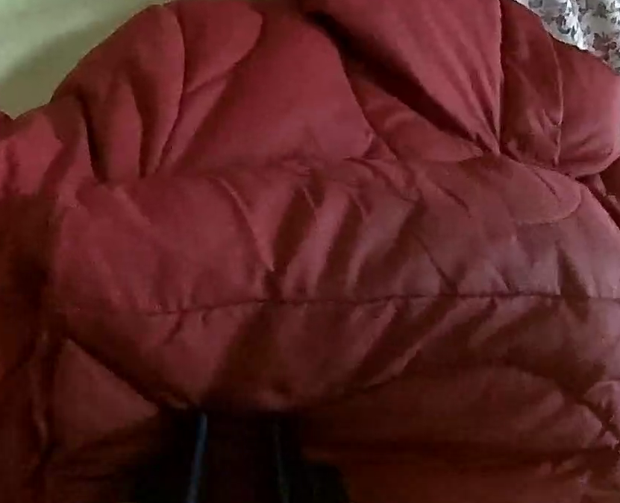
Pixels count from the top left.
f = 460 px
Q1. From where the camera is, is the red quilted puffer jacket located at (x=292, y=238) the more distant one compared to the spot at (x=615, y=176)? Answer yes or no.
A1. no

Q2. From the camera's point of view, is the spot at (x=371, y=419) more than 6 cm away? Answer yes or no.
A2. yes

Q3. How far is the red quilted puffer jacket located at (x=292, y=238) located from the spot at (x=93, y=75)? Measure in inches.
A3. about 3.9 in

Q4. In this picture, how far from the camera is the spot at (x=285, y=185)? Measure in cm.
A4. about 12.7 cm

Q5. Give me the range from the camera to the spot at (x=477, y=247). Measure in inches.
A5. about 5.1 in

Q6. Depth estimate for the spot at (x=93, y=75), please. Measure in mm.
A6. about 147 mm

